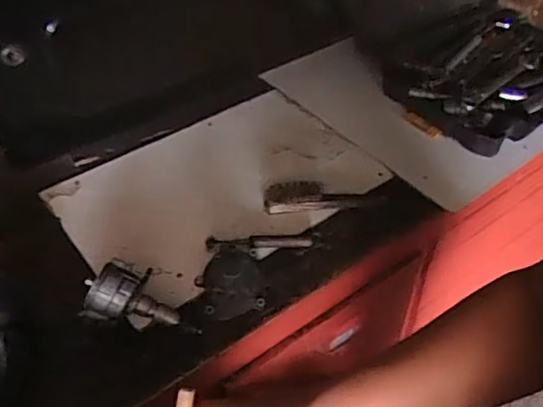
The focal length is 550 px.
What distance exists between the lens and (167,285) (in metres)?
0.86

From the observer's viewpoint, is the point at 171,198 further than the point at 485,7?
No

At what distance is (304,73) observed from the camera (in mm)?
1286

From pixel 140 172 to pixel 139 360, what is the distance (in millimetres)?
365

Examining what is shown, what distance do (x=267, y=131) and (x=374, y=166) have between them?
22.5 cm

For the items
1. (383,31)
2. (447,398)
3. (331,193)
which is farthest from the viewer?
(383,31)

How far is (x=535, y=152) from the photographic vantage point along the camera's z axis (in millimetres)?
1042

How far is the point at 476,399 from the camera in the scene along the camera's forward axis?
1.354 ft

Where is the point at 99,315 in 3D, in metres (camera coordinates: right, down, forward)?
(-0.229, 0.150, 0.764)

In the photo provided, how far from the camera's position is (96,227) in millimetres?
940

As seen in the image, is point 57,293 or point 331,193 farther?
point 331,193

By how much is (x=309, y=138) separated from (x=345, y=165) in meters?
0.11

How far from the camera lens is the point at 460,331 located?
1.362 feet

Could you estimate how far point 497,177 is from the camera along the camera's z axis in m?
1.01

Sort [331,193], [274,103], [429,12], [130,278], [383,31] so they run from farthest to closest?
[383,31] > [429,12] > [274,103] > [331,193] > [130,278]

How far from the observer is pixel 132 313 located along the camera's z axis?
79.4 cm

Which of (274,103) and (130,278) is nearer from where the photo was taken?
(130,278)

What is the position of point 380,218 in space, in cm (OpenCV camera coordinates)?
(18.9, 2.7, 94.6)

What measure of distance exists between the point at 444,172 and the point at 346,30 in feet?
1.85

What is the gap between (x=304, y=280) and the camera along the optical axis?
0.86m

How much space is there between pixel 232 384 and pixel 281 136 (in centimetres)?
47.5

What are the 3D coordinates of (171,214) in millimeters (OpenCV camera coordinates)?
(-170, 19, 968)

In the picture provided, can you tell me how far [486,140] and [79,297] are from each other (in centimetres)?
74.9
